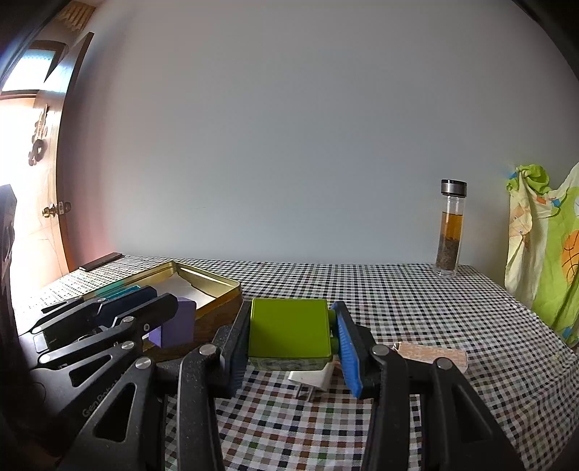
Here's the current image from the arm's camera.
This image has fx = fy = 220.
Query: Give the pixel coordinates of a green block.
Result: column 290, row 332
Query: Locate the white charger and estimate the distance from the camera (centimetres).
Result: column 313, row 377, 17.3 cm
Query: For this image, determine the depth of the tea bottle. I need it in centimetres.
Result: 39.8 cm
